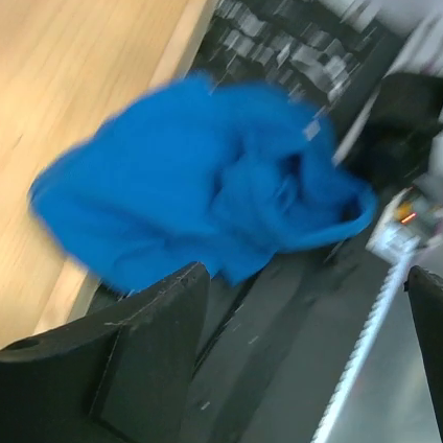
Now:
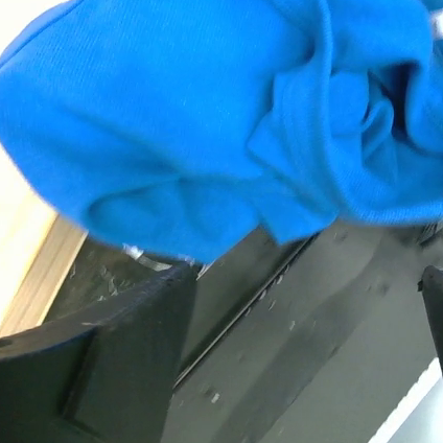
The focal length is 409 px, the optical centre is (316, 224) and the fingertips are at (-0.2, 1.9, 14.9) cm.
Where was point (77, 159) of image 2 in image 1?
[101, 233]
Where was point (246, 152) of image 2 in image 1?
[209, 216]
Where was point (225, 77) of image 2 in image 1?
[190, 173]
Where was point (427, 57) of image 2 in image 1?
[306, 150]
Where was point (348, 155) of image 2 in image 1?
[273, 210]
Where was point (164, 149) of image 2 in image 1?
[157, 219]
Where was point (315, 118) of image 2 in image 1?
[250, 189]
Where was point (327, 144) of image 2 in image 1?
[260, 205]
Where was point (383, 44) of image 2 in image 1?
[280, 145]
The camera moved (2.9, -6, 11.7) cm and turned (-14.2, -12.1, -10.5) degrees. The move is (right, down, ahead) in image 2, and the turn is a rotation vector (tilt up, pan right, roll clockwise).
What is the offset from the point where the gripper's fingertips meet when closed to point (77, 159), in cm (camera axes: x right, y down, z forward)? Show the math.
Match in image 1: (101, 233)
Lens distortion: small
Corrected for the turn = (101, 233) rotated by (14.2, 12.1, 10.5) degrees = (207, 103)
Parallax in x = 207 - 77 = 130 px
Pixels from centre = 207 - 316 = -109 px
Depth = (focal length * move right - pixels from centre * move ahead) / parallax = (409 * 2.9 - (-109) * 11.7) / 130 = (1186.1 - (-1275.3)) / 130 = 2461.4 / 130 = 18.9 cm
Right of the camera = (x - centre x) * depth / focal length = (77 - 316) * 18.9 / 409 = -11.0 cm
Down from the camera = (y - centre y) * depth / focal length = (159 - 224) * 18.9 / 409 = -3.0 cm
Offset = (right, down, depth) - fingertips = (-11.0, -3.0, 18.9) - (-0.2, 1.9, 14.9) = (-10.8, -4.9, 4.0) cm
Would the fingertips close on that exact spot? no
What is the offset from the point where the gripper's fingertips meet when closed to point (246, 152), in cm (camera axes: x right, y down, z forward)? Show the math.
Match in image 1: (209, 216)
Lens distortion: small
Corrected for the turn = (209, 216) rotated by (14.2, 12.1, 10.5) degrees = (308, 102)
Parallax in x = 308 - 246 = 62 px
Pixels from centre = 308 - 316 = -8 px
Depth = (focal length * move right - pixels from centre * move ahead) / parallax = (409 * 2.9 - (-8) * 11.7) / 62 = (1186.1 - (-93.6)) / 62 = 1279.7 / 62 = 20.6 cm
Right of the camera = (x - centre x) * depth / focal length = (246 - 316) * 20.6 / 409 = -3.5 cm
Down from the camera = (y - centre y) * depth / focal length = (152 - 224) * 20.6 / 409 = -3.6 cm
Offset = (right, down, depth) - fingertips = (-3.5, -3.6, 20.6) - (-0.2, 1.9, 14.9) = (-3.3, -5.5, 5.7) cm
Would the fingertips close on that exact spot? no
